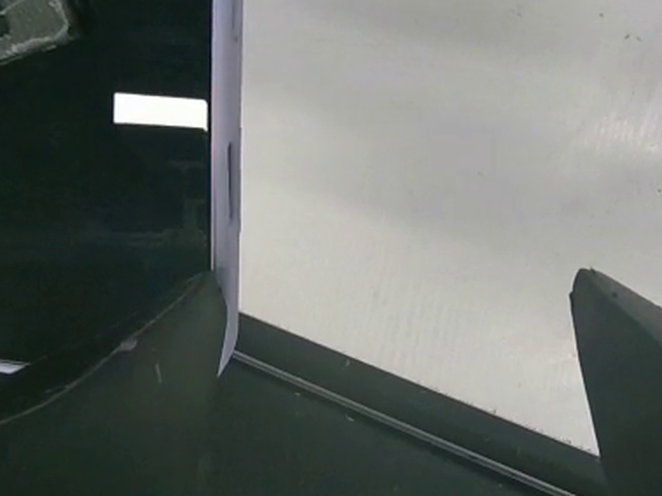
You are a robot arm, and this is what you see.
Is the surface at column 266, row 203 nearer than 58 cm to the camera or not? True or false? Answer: true
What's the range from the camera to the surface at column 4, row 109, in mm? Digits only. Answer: 148
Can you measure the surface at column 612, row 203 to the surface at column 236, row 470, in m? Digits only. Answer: 0.310
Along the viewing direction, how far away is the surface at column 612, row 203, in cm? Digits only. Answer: 34.8
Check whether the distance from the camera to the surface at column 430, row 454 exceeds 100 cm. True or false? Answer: false
